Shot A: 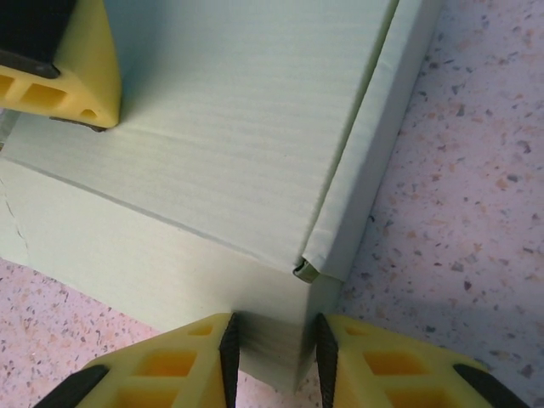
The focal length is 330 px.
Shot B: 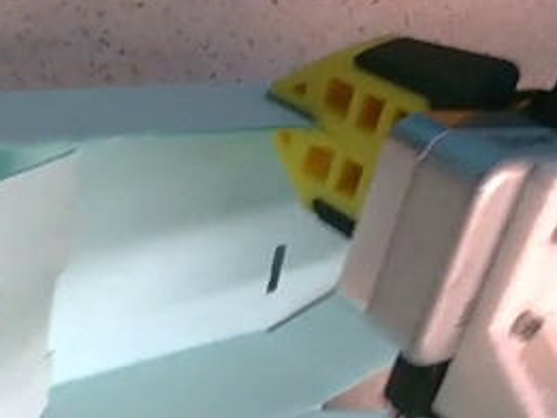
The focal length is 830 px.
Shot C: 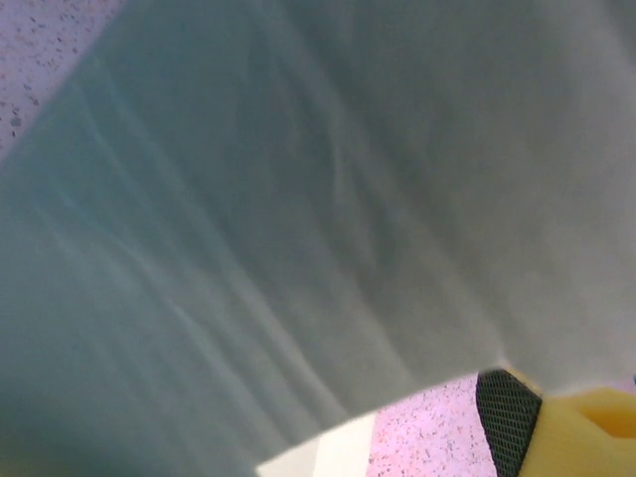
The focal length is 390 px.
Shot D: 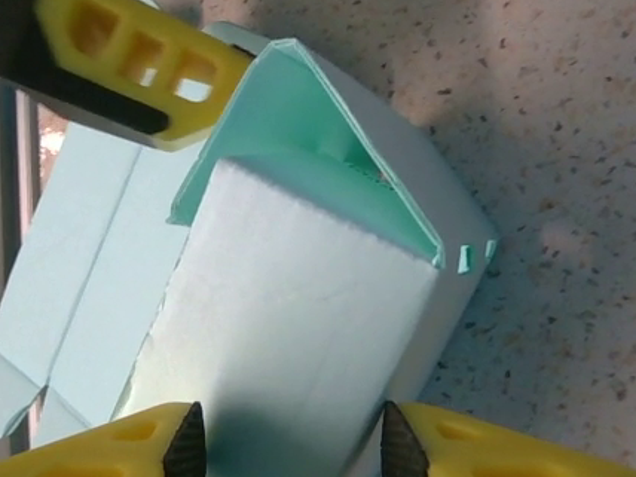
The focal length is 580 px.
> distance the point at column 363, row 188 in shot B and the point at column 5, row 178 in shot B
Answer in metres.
0.101
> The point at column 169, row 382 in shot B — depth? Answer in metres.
0.280
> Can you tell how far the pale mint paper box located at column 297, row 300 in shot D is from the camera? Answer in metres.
0.091
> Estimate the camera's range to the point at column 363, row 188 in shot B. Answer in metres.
0.230
